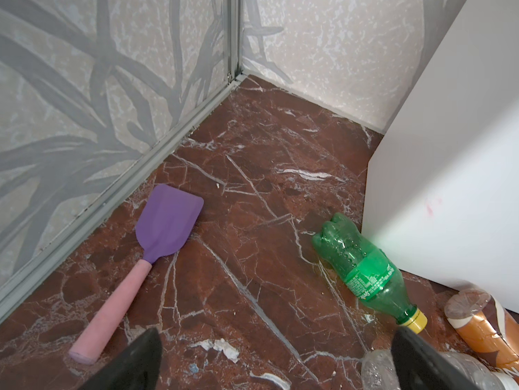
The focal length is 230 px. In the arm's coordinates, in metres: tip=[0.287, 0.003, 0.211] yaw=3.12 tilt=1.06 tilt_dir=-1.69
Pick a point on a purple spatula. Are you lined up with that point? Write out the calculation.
Purple spatula: at (172, 210)
Spot straight below the gripper: (242, 365)
Offset right in the image ~ -0.110 m
Offset up in the image ~ 0.167 m
Image right, in the arm's axes = (cos(yaw), sin(yaw)) = (cos(3.12), sin(3.12)) = (-1.000, 0.022)
Image up, in the arm's axes = (-sin(yaw), cos(yaw)) = (-0.022, -1.000)
Move = offset right * image right + offset up * image up = -0.110 * (-1.000, 0.022) + 0.167 * (-0.022, -1.000) = (0.106, -0.169) m
Goal = tip + move = (0.287, 0.003) + (0.106, -0.169) = (0.393, -0.166) m
Distance to move = sqrt(0.106**2 + (-0.169)**2) = 0.199 m
Lined up (within 0.02 m)? 0.199 >= 0.02, so no
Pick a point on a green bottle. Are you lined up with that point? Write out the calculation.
Green bottle: at (372, 277)
Spot straight below the gripper: (242, 365)
Offset right in the image ~ 0.143 m
Offset up in the image ~ 0.082 m
Image right, in the arm's axes = (cos(yaw), sin(yaw)) = (cos(3.12), sin(3.12)) = (-1.000, 0.022)
Image up, in the arm's axes = (-sin(yaw), cos(yaw)) = (-0.022, -1.000)
Move = offset right * image right + offset up * image up = 0.143 * (-1.000, 0.022) + 0.082 * (-0.022, -1.000) = (-0.145, -0.079) m
Goal = tip + move = (0.287, 0.003) + (-0.145, -0.079) = (0.142, -0.076) m
Distance to move = sqrt((-0.145)**2 + (-0.079)**2) = 0.165 m
Lined up (within 0.02 m)? 0.165 >= 0.02, so no
